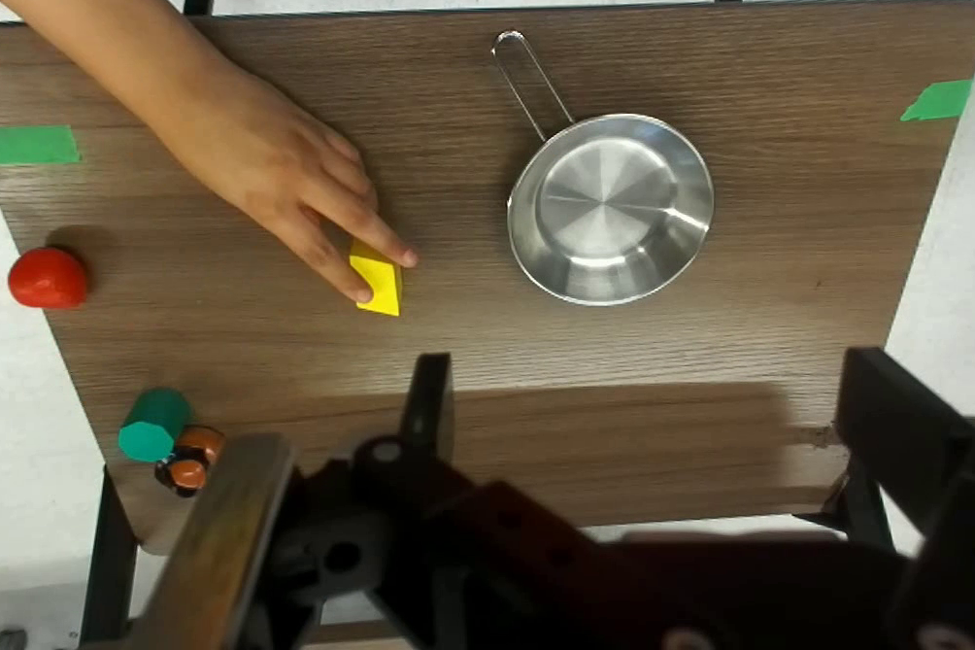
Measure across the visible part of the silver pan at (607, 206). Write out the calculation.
True size: about 11.9 cm
Edges: (521, 270), (617, 114)
Size in pixels = sqrt((617 - 521)^2 + (270 - 114)^2) = 183 px
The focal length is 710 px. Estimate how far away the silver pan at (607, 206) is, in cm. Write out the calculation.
Distance from the camera = focal length * true size / size in pixels = 710 * 11.9 / 183 = 46.2 cm
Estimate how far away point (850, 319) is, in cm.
53.9
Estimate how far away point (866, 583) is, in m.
0.09
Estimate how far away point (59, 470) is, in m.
1.44
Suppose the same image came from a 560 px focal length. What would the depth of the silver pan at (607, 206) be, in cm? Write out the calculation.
Distance from the camera = focal length * true size / size in pixels = 560 * 11.9 / 183 = 36.4 cm
